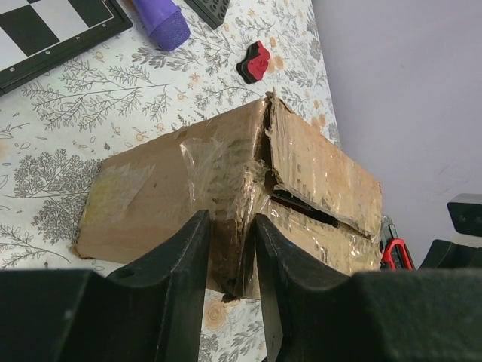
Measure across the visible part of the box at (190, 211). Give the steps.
True span ≈ 25.4 cm
Edge pixels: (79, 238), (364, 171)
Apparent span = √((364 − 79)² + (238 − 171)²) = 293 px
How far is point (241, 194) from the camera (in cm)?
13.7
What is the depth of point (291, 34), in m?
0.623
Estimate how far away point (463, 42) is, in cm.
58.1
